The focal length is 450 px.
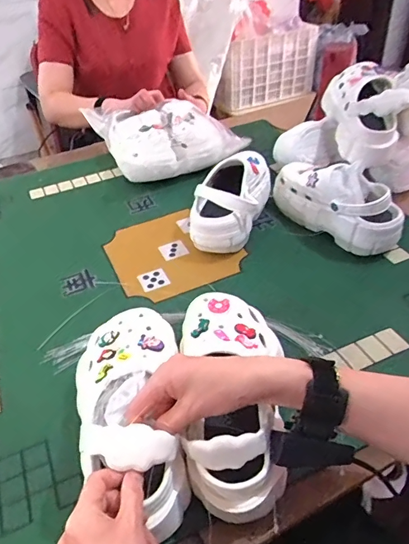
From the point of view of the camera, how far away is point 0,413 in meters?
0.555

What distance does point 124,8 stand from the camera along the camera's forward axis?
1.175 metres

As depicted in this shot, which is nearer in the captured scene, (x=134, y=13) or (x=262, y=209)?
(x=262, y=209)

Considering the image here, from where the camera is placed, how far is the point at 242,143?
947 millimetres

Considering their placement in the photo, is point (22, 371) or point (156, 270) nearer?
point (22, 371)

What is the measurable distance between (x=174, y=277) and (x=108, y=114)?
489mm

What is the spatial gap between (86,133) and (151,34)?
31.9cm

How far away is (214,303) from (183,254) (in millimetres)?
239

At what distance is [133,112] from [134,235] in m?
0.353

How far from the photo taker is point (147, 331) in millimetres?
533

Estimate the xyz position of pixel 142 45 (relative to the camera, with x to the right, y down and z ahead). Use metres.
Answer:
(-0.171, -0.621, 1.235)

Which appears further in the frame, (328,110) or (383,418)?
(328,110)

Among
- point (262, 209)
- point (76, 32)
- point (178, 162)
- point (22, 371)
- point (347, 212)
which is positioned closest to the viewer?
point (22, 371)

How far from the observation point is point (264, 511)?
42.7cm

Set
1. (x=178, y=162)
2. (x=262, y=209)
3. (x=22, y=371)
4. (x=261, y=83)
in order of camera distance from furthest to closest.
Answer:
1. (x=261, y=83)
2. (x=178, y=162)
3. (x=262, y=209)
4. (x=22, y=371)

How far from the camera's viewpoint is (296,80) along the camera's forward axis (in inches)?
103.79

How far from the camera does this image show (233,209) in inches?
28.33

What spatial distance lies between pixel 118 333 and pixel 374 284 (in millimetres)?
436

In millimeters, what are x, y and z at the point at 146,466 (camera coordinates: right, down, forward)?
(-50, 168, 384)

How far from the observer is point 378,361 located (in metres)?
0.575

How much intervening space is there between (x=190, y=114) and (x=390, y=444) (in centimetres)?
78.1

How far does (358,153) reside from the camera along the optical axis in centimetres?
85.3

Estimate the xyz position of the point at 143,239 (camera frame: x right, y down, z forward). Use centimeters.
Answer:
(-10.9, -5.8, 80.8)
